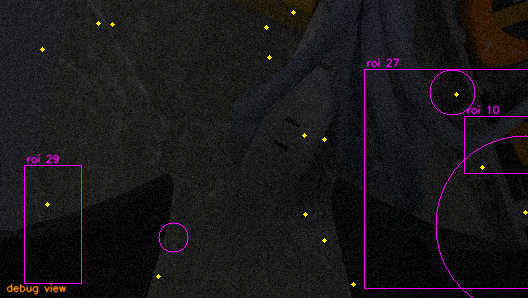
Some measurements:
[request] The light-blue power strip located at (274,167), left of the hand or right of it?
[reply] Right.
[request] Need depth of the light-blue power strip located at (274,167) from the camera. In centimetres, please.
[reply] About 13.5 centimeters.
